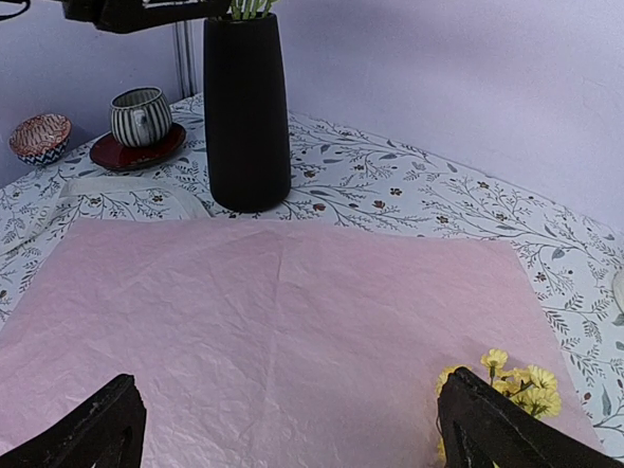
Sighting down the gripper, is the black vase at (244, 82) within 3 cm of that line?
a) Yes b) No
b)
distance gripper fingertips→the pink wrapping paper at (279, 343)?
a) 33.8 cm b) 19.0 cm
b)
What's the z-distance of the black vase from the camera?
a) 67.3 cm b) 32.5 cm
b)
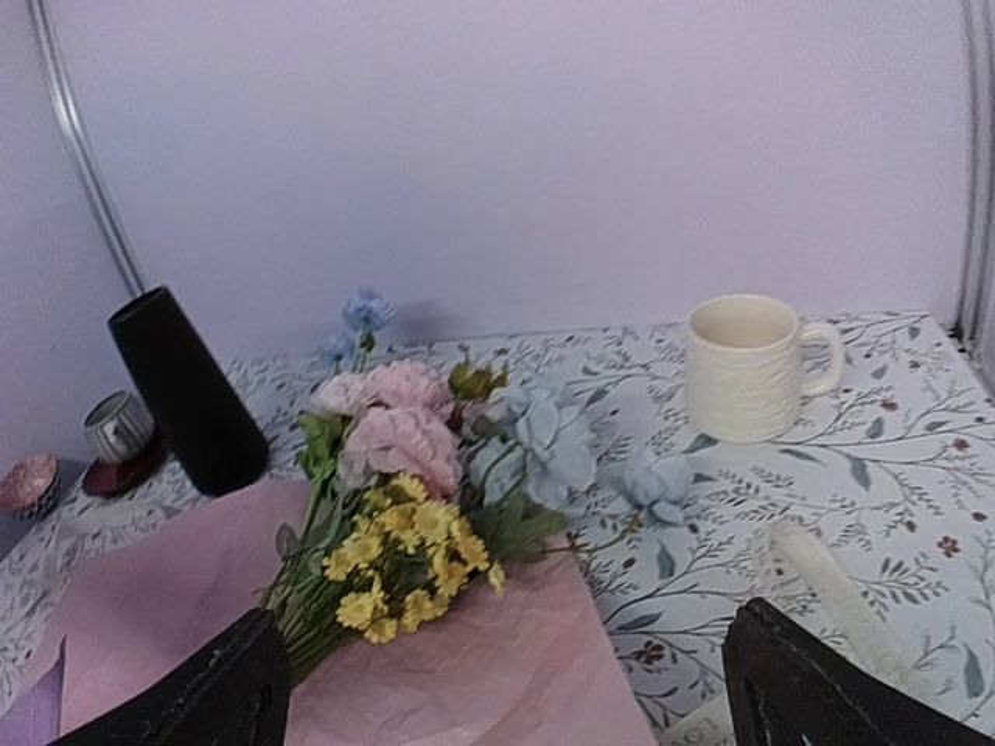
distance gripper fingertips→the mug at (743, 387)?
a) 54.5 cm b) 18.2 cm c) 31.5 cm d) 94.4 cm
c)
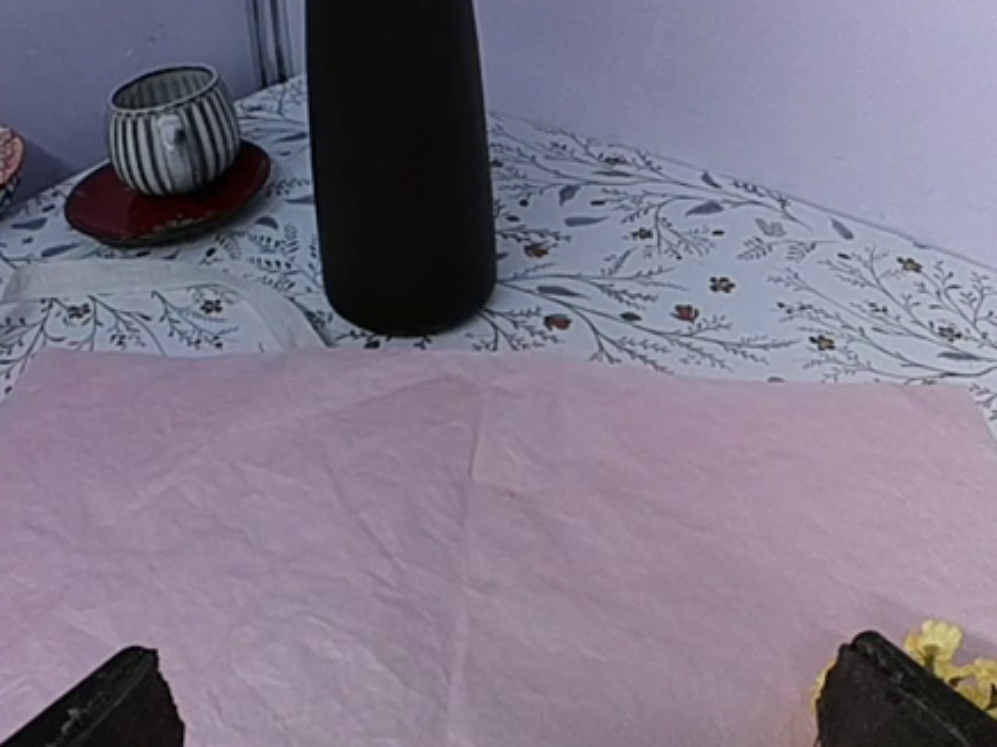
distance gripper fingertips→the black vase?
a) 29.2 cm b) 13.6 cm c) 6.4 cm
a)
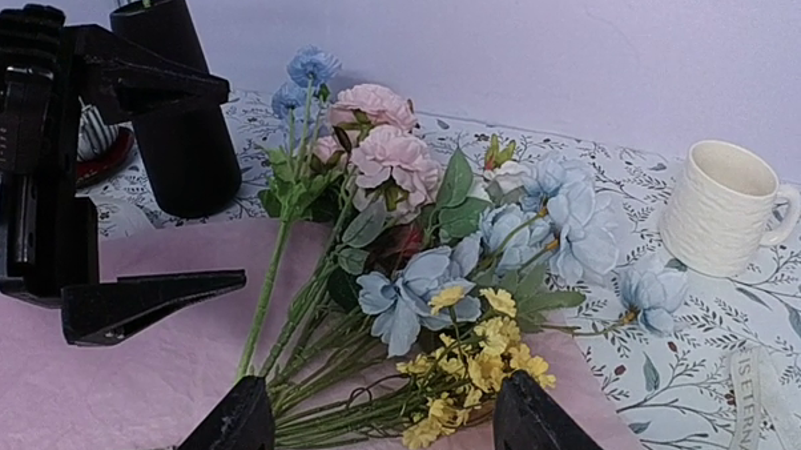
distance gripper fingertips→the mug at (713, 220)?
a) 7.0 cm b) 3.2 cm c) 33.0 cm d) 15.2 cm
c)
